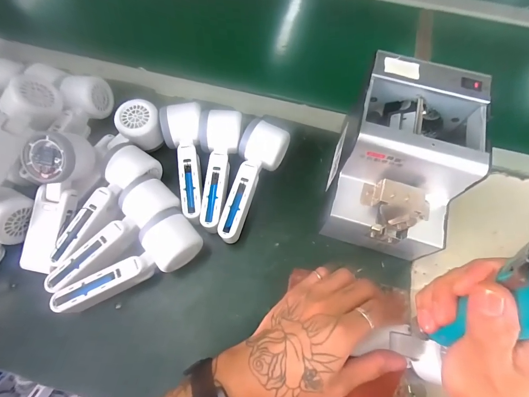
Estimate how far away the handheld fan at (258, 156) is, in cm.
38.8
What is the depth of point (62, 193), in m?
0.33
